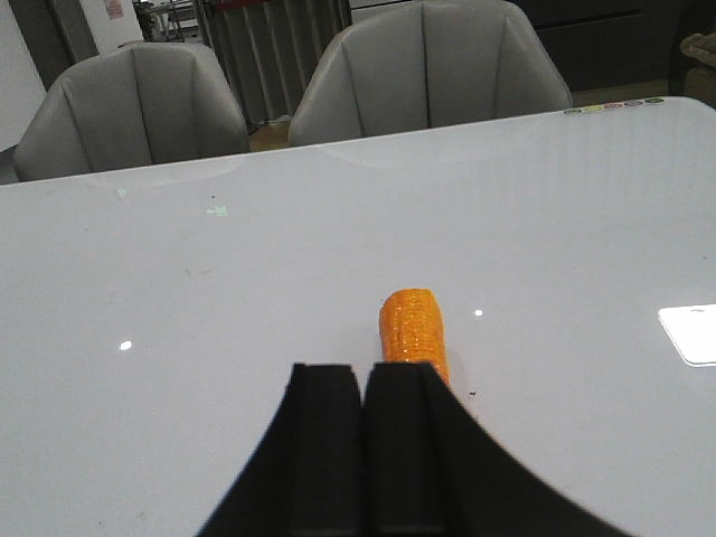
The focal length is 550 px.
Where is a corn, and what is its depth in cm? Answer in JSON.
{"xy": [414, 329], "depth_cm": 34.9}
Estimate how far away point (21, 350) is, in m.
0.479
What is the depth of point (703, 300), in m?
0.400
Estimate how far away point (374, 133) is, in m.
1.010
